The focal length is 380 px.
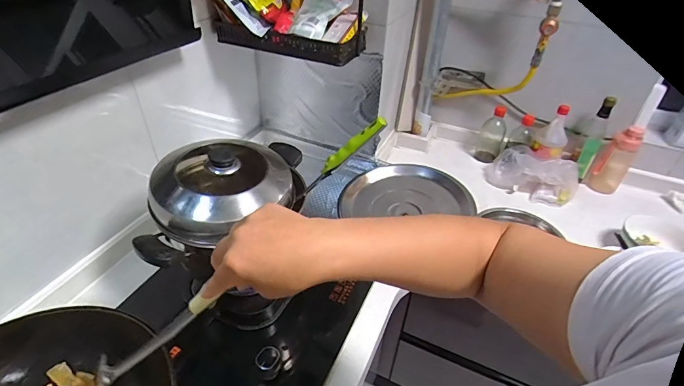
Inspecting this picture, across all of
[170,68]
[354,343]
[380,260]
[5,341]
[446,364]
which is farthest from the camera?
[446,364]

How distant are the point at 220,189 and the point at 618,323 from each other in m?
0.682

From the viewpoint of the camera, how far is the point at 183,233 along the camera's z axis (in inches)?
25.25

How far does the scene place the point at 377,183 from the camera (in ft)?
3.982

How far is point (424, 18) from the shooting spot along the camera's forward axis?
52.46 inches

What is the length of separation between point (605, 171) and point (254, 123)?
1229 millimetres

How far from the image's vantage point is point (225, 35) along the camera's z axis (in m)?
1.048

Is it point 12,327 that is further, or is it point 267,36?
point 267,36

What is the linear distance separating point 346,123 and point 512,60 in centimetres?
64.9

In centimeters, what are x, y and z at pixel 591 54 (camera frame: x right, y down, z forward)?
(69.9, -38.7, 105.7)

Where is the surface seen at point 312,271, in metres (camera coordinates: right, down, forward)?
(-0.026, 0.069, 0.332)

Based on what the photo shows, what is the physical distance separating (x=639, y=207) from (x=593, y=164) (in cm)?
18.3

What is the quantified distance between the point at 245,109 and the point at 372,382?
1.268m

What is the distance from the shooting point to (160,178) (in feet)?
2.129

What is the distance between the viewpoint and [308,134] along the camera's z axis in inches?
56.79

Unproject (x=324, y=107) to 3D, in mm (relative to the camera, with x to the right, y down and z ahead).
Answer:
(-63, -309, 1367)

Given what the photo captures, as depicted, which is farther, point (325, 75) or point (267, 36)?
point (325, 75)

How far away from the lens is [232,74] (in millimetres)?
1270

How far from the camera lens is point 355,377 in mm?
728

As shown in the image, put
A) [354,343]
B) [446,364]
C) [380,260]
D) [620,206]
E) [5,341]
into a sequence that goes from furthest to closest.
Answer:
[446,364] → [620,206] → [354,343] → [5,341] → [380,260]

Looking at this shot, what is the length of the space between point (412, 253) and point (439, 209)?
77.2 centimetres

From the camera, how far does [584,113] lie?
1274 millimetres

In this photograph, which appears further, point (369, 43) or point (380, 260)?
point (369, 43)
